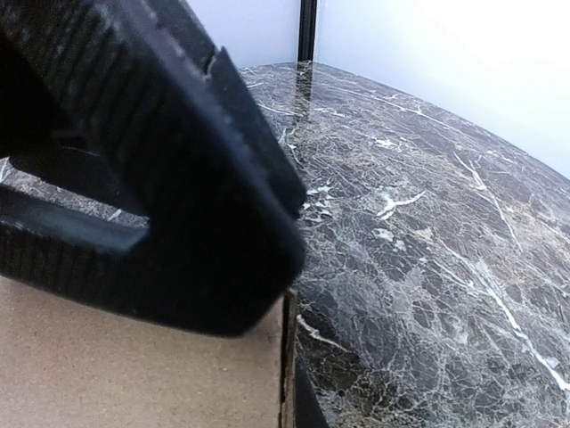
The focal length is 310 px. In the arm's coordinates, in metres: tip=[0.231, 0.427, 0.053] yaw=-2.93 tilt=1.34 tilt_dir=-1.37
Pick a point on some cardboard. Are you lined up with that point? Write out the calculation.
Cardboard: pixel (87, 382)
Where the gripper would land if it went straight down: (273, 405)
Error right in the picture ≈ -0.066 m
Error up in the picture ≈ -0.015 m, ignoring height (the point only appears above the landing spot because of the viewpoint)
Picture right, in the arm's axes = (cos(yaw), sin(yaw)) = (cos(-2.93), sin(-2.93)) = (-0.978, -0.210)
Picture up, in the arm's axes = (-sin(yaw), cos(yaw)) = (0.210, -0.978)
Move = error right × picture right + error up × picture up = -0.066 × (-0.978, -0.210) + (-0.015) × (0.210, -0.978) = (0.061, 0.029) m
New position = tip + move = (0.231, 0.427) + (0.061, 0.029) = (0.292, 0.456) m
Distance to move = √(0.061² + 0.029²) = 0.068 m
Lined up (within 0.02 m)? 0.068 ≥ 0.02, so no
